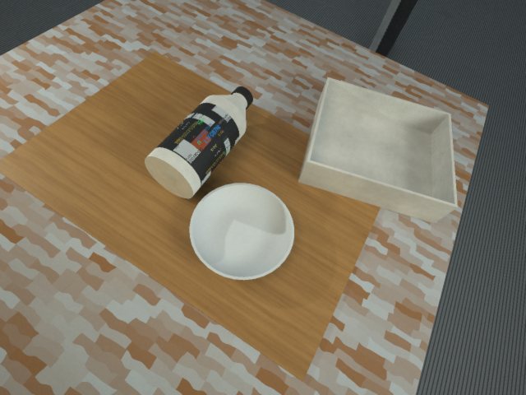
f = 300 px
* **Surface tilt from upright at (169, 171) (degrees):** 0°
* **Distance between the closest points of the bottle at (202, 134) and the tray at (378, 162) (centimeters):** 8.8 cm
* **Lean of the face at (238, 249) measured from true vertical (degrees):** 90°
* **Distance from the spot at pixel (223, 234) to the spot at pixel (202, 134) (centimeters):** 11.9 cm
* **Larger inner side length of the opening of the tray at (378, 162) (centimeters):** 18.6 cm
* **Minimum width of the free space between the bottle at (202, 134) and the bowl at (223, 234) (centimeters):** 1.0 cm
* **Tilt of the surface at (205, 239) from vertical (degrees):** 58°
